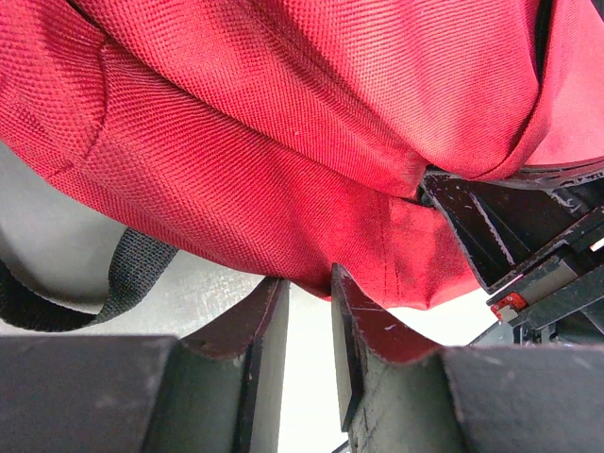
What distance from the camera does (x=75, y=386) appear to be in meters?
0.032

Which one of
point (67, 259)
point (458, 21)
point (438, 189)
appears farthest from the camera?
point (438, 189)

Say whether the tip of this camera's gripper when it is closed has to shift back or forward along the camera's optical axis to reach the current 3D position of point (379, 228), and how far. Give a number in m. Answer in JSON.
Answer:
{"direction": "forward", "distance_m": 0.032}

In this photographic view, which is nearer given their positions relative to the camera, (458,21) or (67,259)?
(458,21)

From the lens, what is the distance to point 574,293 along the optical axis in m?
0.151

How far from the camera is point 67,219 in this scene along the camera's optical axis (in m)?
0.144

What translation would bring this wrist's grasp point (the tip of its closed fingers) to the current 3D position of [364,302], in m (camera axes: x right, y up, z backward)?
(0.015, -0.002, 0.048)

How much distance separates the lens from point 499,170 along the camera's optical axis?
0.523 ft

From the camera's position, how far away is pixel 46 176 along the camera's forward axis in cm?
9.5

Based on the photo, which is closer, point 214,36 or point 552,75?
point 214,36

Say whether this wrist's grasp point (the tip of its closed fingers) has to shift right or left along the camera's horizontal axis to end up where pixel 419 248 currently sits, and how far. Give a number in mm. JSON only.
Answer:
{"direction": "right", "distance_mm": 61}

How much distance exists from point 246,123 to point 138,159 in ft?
0.116

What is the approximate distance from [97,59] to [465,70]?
0.117 meters

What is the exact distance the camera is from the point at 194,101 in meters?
0.108

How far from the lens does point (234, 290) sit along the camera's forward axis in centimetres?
19.3

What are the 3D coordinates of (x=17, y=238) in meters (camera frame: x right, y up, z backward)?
(-0.108, -0.004, -0.135)

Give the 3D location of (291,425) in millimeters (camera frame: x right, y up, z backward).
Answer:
(-10, -124, -229)

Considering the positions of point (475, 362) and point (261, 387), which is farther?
point (261, 387)

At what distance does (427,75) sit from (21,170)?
0.148 m

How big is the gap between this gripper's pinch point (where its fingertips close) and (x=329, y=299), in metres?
0.016

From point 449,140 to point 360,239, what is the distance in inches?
2.28

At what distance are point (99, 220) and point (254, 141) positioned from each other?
7.8cm

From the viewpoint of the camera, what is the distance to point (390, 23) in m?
0.102

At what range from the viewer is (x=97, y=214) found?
0.150m

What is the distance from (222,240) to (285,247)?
0.082ft

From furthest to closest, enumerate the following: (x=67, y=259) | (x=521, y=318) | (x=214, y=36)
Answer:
1. (x=521, y=318)
2. (x=67, y=259)
3. (x=214, y=36)

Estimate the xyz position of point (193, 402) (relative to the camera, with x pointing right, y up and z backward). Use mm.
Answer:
(-12, -19, -40)
